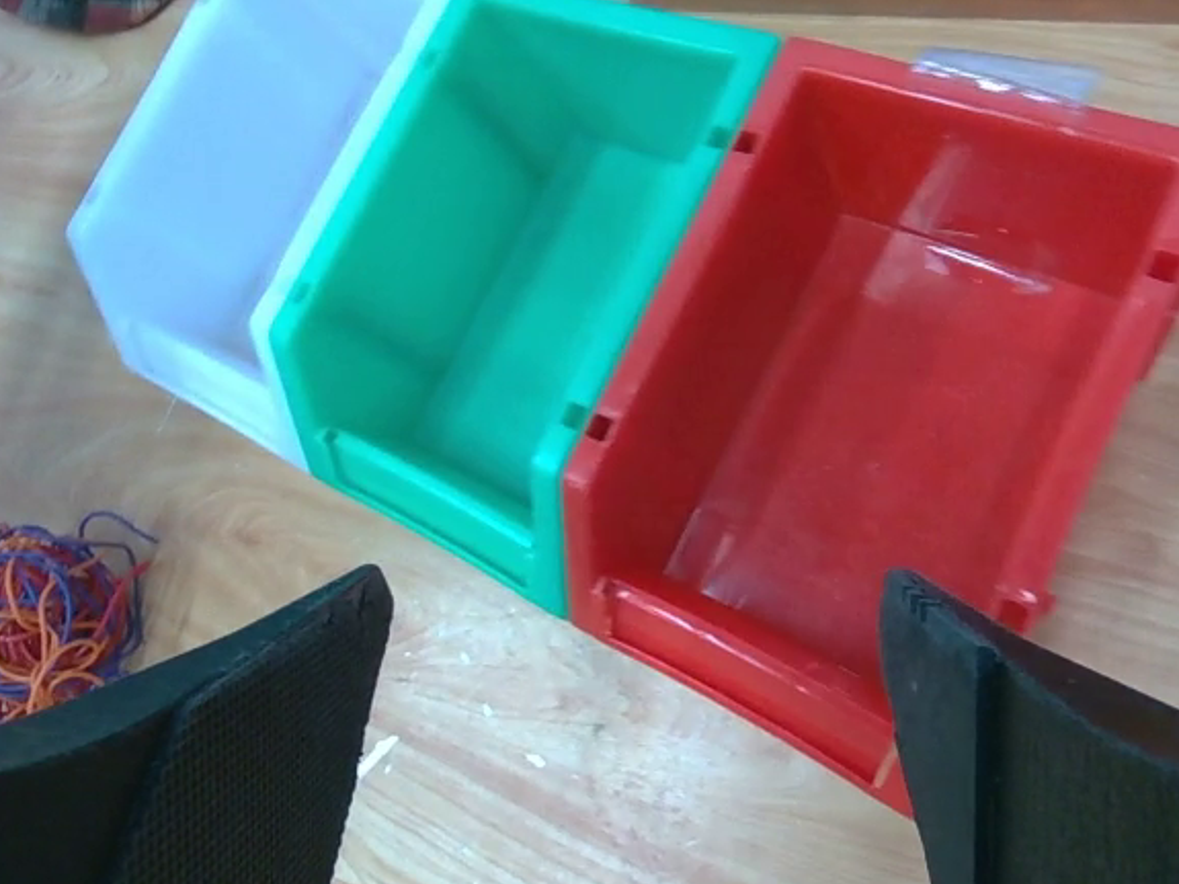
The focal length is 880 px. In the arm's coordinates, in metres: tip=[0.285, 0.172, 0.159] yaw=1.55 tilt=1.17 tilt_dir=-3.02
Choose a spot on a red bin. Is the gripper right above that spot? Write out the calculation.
Red bin: pixel (733, 645)
Where the gripper would land: (772, 646)
Gap right in the image ≈ -0.010 m
Gap up in the image ≈ 0.001 m
Image right, in the arm's axes = (cos(yaw), sin(yaw)) = (cos(1.55), sin(1.55)) = (0.021, 1.000)
Image up, in the arm's axes = (-sin(yaw), cos(yaw)) = (-1.000, 0.021)
Move = gap right × image right + gap up × image up = -0.010 × (0.021, 1.000) + 0.001 × (-1.000, 0.021) = (-0.001, -0.010) m
Target = tip + move = (0.285, 0.172) + (-0.001, -0.010) = (0.284, 0.162) m
Length of the move = √((-0.001)² + (-0.010)²) = 0.010 m
Lined up (within 0.02 m)? 0.010 < 0.02, so yes
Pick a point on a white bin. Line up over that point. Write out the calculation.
White bin: pixel (158, 296)
Where the gripper would land: (772, 646)
Gap right in the image ≈ -0.255 m
Gap up in the image ≈ 0.150 m
Image right, in the arm's axes = (cos(yaw), sin(yaw)) = (cos(1.55), sin(1.55)) = (0.021, 1.000)
Image up, in the arm's axes = (-sin(yaw), cos(yaw)) = (-1.000, 0.021)
Move = gap right × image right + gap up × image up = -0.255 × (0.021, 1.000) + 0.150 × (-1.000, 0.021) = (-0.155, -0.252) m
Target = tip + move = (0.285, 0.172) + (-0.155, -0.252) = (0.130, -0.080) m
Length of the move = √((-0.155)² + (-0.252)²) = 0.296 m
Lined up before the move (within 0.02 m)? 0.296 ≥ 0.02, so no
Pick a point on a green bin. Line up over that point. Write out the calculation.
Green bin: pixel (425, 480)
Where the gripper would land: (772, 646)
Gap right in the image ≈ -0.114 m
Gap up in the image ≈ 0.057 m
Image right, in the arm's axes = (cos(yaw), sin(yaw)) = (cos(1.55), sin(1.55)) = (0.021, 1.000)
Image up, in the arm's axes = (-sin(yaw), cos(yaw)) = (-1.000, 0.021)
Move = gap right × image right + gap up × image up = -0.114 × (0.021, 1.000) + 0.057 × (-1.000, 0.021) = (-0.059, -0.113) m
Target = tip + move = (0.285, 0.172) + (-0.059, -0.113) = (0.226, 0.059) m
Length of the move = √((-0.059)² + (-0.113)²) = 0.127 m
Lined up before the move (within 0.02 m)? 0.127 ≥ 0.02, so no
